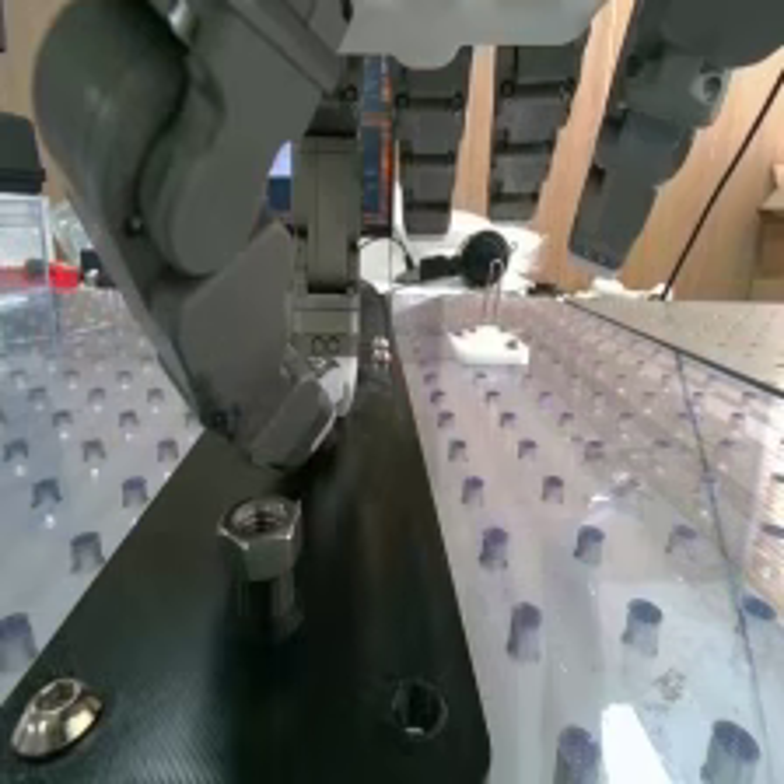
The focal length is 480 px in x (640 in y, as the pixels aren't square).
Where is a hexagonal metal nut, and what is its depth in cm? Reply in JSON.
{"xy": [264, 537], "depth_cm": 7.6}
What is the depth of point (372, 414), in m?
0.17
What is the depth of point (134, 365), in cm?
24.3
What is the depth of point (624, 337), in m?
0.33
